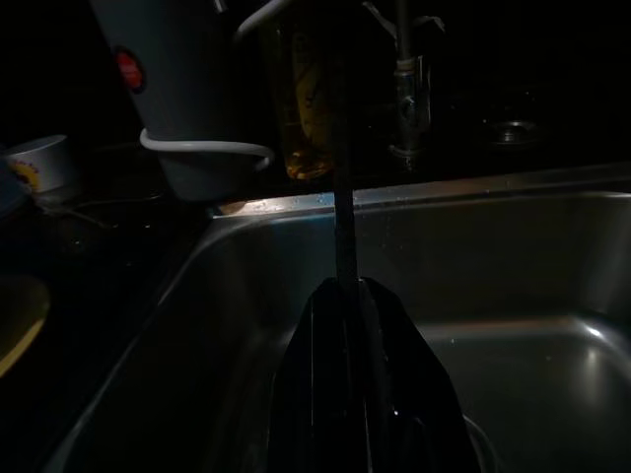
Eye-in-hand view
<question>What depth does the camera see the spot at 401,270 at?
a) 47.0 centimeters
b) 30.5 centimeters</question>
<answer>a</answer>
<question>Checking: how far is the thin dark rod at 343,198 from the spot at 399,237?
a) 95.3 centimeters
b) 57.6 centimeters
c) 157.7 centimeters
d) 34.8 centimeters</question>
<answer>d</answer>
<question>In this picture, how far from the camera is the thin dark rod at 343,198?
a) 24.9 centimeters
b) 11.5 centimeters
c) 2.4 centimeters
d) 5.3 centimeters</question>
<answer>b</answer>
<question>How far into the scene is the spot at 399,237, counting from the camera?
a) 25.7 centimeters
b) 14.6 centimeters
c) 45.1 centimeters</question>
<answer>c</answer>
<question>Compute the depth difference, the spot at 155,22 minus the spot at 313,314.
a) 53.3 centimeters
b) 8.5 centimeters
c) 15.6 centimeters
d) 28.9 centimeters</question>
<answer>d</answer>
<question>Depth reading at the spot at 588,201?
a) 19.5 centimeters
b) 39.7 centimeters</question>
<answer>b</answer>
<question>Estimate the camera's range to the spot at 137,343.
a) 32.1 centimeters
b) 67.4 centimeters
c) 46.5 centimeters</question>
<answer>a</answer>
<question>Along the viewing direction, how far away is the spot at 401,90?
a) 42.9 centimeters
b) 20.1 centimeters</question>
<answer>a</answer>
